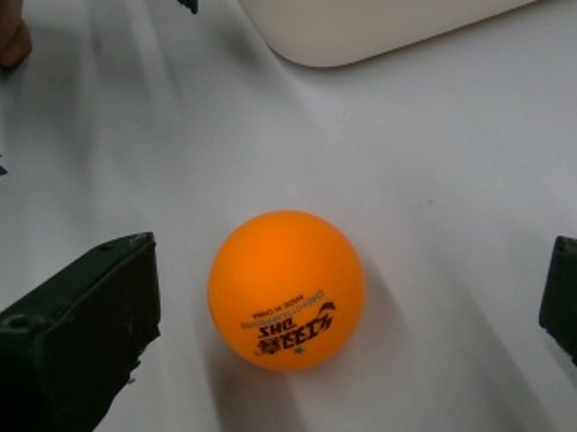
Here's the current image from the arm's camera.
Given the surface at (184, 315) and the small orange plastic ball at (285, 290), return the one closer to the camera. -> The small orange plastic ball at (285, 290) is nearer the lens.
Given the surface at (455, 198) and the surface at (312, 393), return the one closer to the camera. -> The surface at (312, 393) is nearer the lens.
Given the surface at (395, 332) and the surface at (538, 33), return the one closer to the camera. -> The surface at (395, 332) is nearer the lens.
